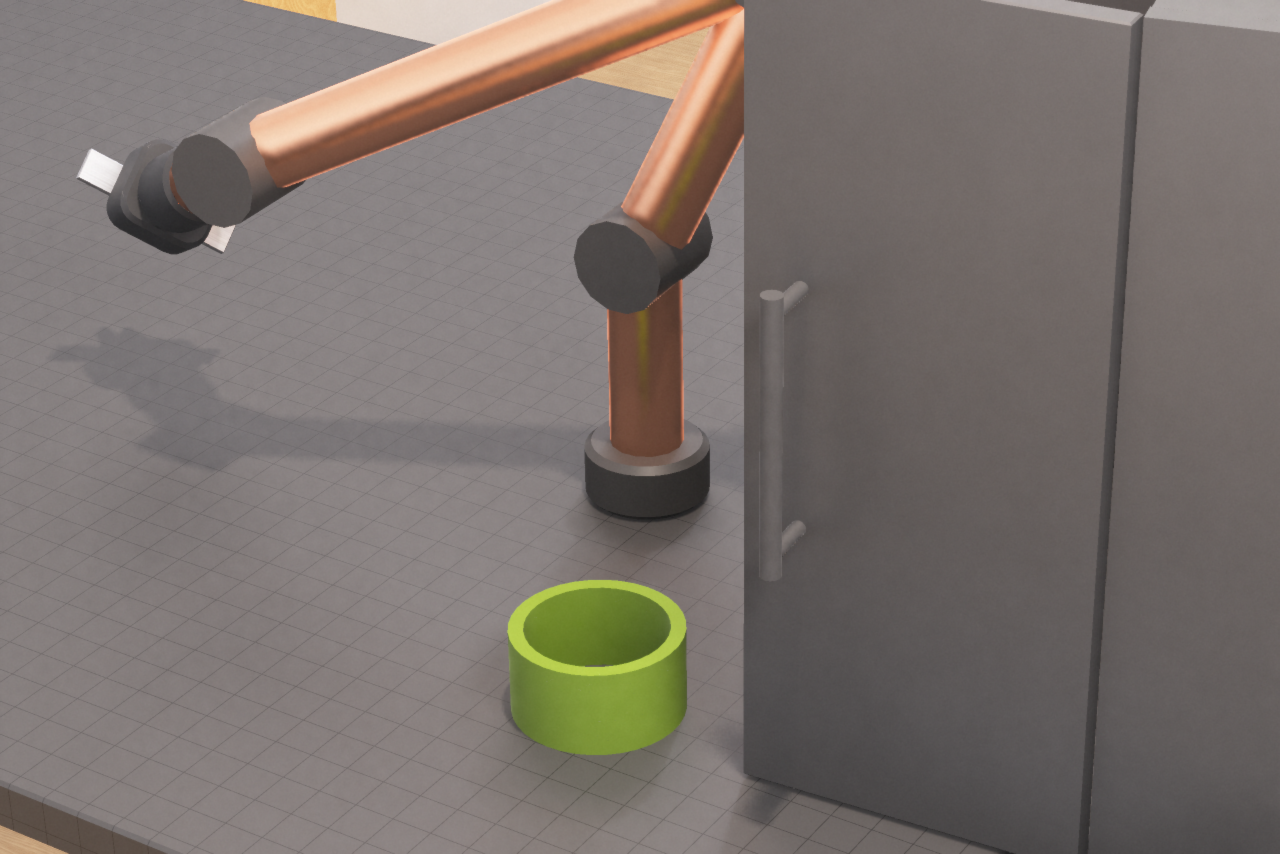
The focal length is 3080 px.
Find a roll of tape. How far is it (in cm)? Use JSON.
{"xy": [598, 694], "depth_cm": 154.6}
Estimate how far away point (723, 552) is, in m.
1.737
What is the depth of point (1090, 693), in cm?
142.2
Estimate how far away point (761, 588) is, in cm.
148.5
